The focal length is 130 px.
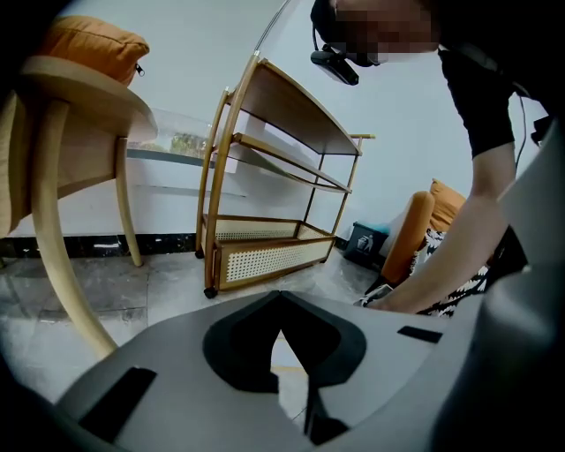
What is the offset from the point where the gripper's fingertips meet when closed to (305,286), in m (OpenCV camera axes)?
(0.100, 0.216, 0.451)

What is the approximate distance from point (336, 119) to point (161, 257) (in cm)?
144.4

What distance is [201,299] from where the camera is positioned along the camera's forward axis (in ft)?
1.171

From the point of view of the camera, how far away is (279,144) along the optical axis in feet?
2.160

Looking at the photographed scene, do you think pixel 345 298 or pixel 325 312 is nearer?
pixel 325 312

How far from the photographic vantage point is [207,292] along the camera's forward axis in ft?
1.190

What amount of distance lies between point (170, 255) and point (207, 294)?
0.973 ft

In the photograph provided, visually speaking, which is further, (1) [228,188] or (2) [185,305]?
(1) [228,188]

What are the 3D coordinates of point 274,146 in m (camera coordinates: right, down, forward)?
(-0.032, -0.430, 0.648)

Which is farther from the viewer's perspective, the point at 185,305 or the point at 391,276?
the point at 391,276

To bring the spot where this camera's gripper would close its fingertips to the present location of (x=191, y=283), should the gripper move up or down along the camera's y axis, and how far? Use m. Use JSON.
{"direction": "down", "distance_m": 0.150}

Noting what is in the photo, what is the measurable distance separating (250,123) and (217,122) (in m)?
0.162

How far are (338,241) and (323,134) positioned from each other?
974 millimetres

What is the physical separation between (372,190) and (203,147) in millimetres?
1300

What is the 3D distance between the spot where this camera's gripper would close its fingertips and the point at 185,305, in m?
0.400

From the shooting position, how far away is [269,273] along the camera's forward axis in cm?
49.1

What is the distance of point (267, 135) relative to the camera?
59.5 centimetres

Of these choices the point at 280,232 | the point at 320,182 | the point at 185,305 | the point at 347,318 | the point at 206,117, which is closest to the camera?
the point at 347,318

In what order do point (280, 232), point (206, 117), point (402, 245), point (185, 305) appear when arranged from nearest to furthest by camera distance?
point (185, 305) → point (402, 245) → point (206, 117) → point (280, 232)

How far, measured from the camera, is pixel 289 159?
0.341m

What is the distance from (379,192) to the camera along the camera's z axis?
1001mm

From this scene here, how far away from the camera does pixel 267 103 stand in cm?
37.2

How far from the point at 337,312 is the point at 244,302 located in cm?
6.2

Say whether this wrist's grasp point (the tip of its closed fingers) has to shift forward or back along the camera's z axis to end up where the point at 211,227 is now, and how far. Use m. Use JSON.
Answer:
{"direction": "forward", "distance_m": 0.201}

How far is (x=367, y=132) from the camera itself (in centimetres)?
99.4

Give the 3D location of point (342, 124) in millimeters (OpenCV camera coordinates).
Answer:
(521, -868, 915)

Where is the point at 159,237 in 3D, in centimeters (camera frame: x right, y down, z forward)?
(-50.5, 4.4, 44.0)
